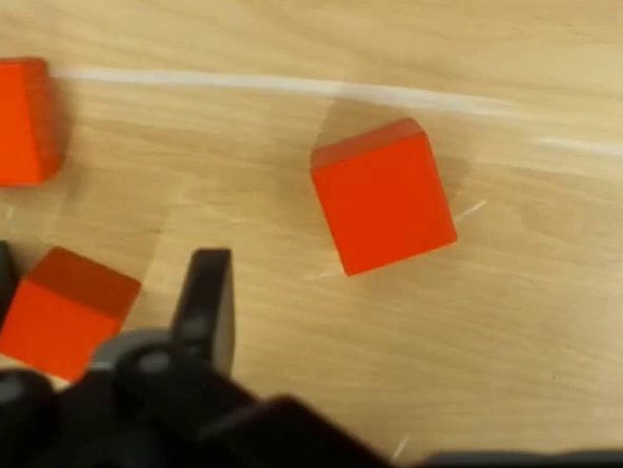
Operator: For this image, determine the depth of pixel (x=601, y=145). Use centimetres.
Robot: 25.9 cm
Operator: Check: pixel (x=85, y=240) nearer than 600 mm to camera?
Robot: yes
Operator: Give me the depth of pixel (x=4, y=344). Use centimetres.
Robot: 24.2 cm
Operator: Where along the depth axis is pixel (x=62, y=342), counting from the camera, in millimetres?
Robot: 241 mm
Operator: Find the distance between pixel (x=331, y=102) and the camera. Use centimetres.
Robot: 25.9 cm
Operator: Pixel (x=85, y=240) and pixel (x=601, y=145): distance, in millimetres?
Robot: 180 mm
